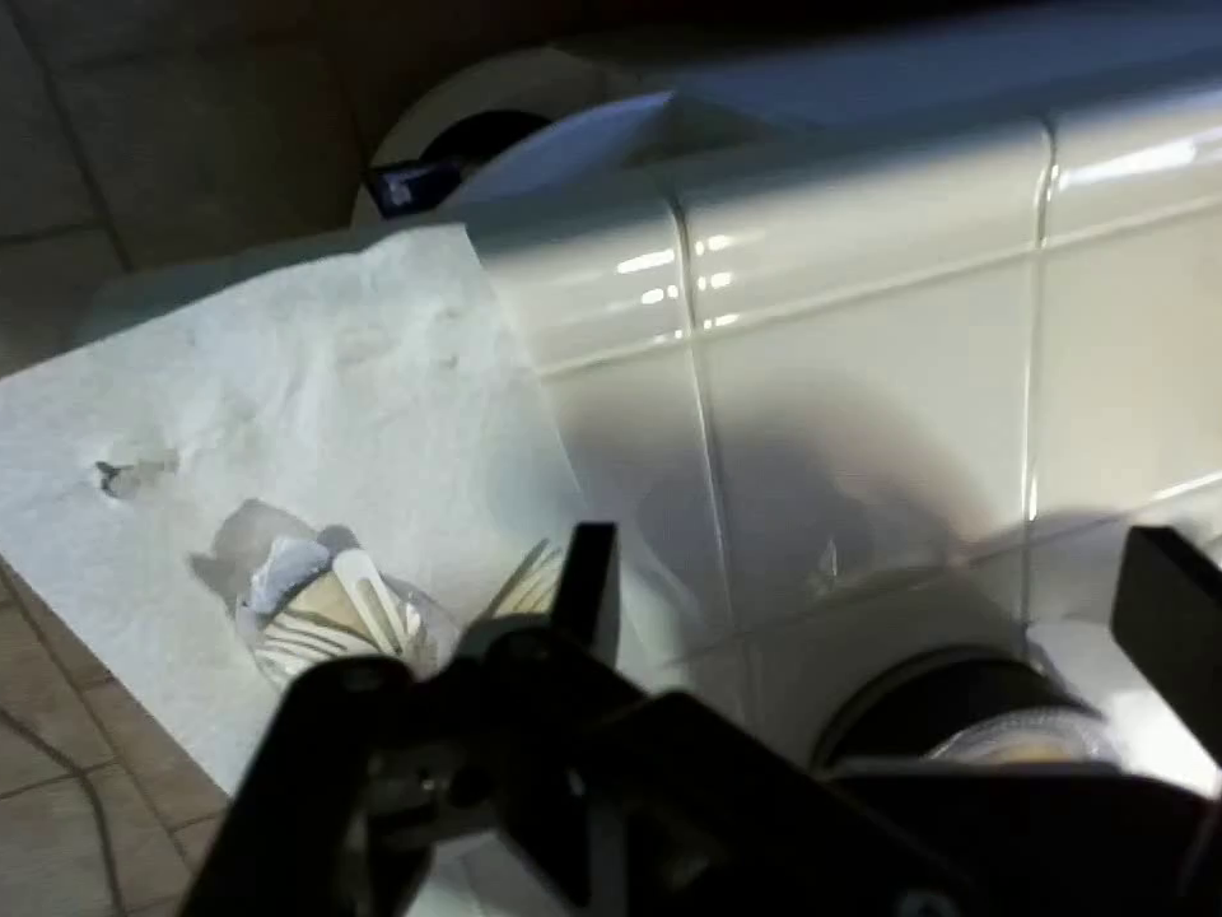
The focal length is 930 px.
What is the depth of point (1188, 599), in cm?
13.6
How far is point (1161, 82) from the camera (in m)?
0.387
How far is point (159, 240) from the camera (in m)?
1.111
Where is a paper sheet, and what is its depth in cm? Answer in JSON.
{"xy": [318, 405], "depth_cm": 30.9}
